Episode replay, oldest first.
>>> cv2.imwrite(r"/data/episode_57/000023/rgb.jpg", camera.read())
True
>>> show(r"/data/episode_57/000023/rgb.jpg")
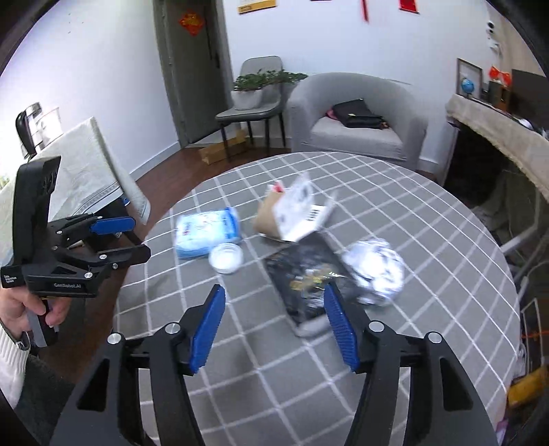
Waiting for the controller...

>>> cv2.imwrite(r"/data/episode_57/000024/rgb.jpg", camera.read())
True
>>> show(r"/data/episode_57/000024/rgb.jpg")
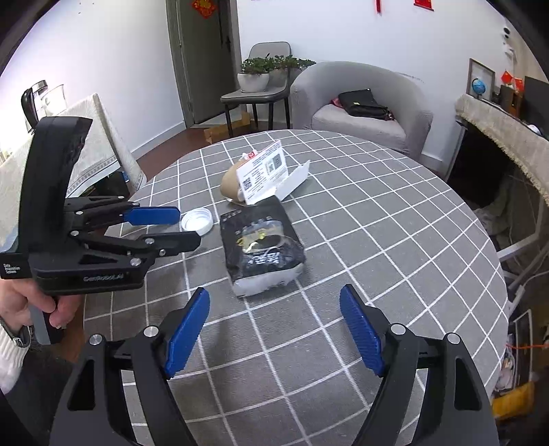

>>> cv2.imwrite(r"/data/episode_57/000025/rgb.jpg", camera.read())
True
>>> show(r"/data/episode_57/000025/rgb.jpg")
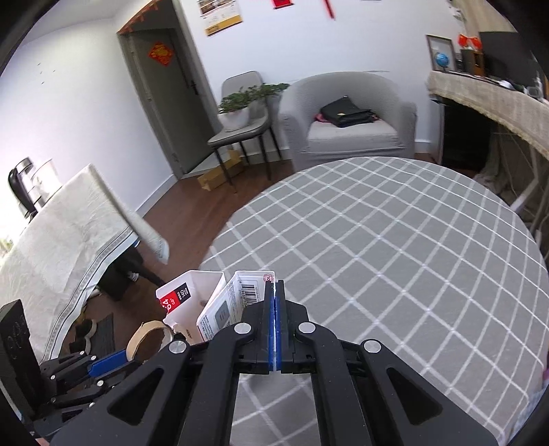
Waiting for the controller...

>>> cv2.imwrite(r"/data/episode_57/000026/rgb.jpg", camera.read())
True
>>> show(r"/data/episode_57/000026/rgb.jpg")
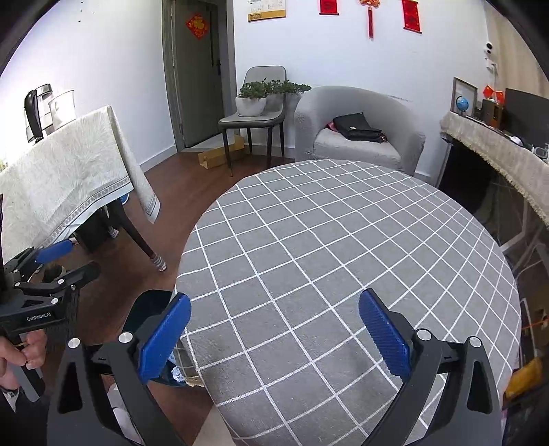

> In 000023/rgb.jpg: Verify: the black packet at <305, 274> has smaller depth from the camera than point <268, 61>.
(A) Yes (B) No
A
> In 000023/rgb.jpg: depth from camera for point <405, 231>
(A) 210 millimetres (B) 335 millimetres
A
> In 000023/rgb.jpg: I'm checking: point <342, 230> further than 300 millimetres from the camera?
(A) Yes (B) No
B
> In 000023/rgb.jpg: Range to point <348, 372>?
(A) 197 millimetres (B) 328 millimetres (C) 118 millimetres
C
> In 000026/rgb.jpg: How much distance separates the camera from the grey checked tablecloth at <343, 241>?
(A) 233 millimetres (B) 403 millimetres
A
